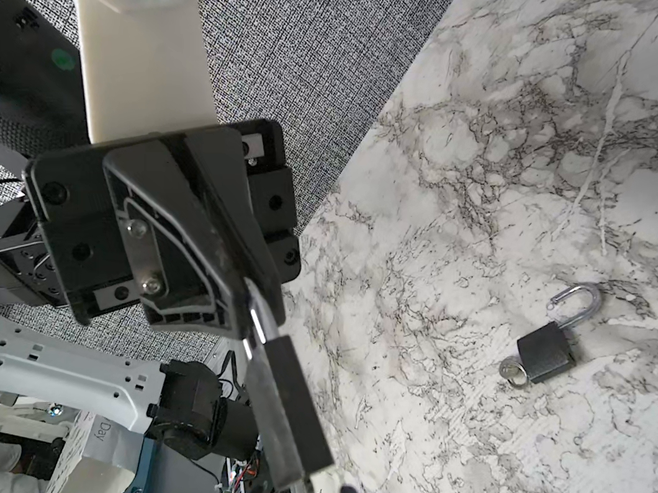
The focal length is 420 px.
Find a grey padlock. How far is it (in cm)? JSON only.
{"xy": [542, 356], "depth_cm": 27.1}
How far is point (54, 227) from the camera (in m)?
0.15
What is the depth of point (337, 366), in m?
0.47
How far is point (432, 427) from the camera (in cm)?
33.3
